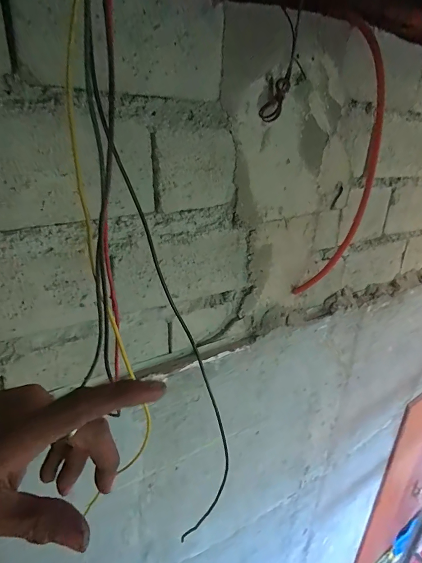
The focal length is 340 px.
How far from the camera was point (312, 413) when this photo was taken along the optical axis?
1.433 metres

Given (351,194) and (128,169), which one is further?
(351,194)

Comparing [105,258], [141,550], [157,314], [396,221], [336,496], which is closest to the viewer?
[105,258]

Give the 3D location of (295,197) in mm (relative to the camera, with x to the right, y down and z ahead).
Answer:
(263, -259, 1067)

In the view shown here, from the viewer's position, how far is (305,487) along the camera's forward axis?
1.673 meters

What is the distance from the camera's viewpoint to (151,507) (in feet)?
3.582

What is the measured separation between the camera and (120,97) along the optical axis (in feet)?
2.358

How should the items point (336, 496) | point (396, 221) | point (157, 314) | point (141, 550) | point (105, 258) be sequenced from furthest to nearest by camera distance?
point (336, 496)
point (396, 221)
point (141, 550)
point (157, 314)
point (105, 258)

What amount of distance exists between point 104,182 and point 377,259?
1.417 meters

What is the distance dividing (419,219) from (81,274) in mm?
1464

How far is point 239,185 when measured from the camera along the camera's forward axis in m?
0.906

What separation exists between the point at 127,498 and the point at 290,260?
89.0cm

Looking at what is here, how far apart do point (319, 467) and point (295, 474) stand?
0.571ft

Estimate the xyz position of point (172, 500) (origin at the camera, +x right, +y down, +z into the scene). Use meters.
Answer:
(-0.127, 0.716, 1.124)

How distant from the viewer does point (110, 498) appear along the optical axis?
1.021m

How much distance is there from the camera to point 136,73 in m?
0.728

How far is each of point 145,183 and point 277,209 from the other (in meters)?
0.414

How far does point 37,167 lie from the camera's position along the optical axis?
659mm

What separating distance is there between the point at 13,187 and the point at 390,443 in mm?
2412

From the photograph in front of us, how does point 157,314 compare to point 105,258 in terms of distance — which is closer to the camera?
point 105,258

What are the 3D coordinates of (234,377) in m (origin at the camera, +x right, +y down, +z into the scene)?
(0.075, 0.308, 1.106)

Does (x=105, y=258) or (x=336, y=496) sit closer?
(x=105, y=258)

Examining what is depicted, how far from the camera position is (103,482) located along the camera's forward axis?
0.836ft
